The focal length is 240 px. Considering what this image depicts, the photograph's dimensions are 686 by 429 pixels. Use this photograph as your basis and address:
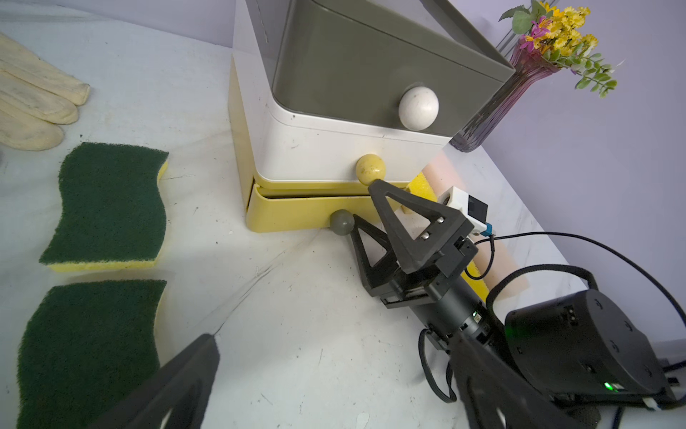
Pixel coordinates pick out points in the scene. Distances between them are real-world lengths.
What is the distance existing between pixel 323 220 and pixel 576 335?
0.228 metres

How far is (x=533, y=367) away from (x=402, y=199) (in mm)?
148

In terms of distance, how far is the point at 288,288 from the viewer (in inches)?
9.94

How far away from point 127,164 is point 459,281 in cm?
32.5

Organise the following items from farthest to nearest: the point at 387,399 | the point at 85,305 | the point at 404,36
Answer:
the point at 387,399 > the point at 85,305 > the point at 404,36

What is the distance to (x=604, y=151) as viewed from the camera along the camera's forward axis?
52.5 cm

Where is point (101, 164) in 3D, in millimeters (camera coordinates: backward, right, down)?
(-217, -212, -39)

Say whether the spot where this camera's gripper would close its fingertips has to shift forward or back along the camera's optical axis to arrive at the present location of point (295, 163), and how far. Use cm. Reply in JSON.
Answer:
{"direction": "forward", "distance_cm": 10.8}

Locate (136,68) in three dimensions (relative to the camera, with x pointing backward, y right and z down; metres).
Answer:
(-0.318, -0.265, -0.175)

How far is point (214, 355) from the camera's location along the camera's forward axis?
0.308ft

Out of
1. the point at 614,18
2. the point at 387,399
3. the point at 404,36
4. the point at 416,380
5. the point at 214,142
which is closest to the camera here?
the point at 404,36

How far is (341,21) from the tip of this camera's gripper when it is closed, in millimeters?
146

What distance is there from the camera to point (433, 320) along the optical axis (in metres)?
0.216

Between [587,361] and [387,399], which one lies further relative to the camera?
[387,399]

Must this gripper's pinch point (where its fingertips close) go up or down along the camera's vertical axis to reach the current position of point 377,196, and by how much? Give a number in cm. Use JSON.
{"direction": "up", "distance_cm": 6.2}

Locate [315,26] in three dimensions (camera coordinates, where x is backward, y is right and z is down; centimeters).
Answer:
(-12.6, -1.1, -9.0)

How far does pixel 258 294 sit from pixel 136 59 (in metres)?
0.342

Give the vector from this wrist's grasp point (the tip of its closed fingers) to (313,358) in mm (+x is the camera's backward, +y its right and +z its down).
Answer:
(-134, -22, 81)

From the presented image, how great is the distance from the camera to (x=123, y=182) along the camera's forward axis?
216mm

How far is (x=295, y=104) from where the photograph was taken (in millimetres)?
160

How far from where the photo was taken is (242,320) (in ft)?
0.725

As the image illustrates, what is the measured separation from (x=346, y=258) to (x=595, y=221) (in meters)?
0.618

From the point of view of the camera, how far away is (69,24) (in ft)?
1.018

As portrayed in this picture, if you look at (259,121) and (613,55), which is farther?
(613,55)

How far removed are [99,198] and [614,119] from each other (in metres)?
0.863

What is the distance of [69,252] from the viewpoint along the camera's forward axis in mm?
178
